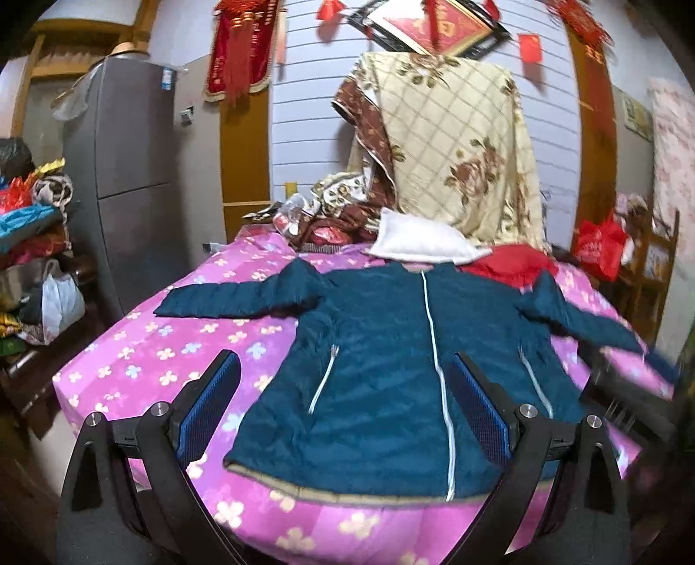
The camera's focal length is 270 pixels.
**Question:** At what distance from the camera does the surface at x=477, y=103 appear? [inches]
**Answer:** Roughly 35.8 inches.

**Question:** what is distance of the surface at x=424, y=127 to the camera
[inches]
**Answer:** Roughly 40.3 inches.

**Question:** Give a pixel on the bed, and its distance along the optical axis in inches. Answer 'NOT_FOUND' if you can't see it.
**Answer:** x=142, y=360, 16.1 inches

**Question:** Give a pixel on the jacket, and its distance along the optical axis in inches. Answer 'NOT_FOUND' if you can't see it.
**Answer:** x=391, y=369, 15.4 inches

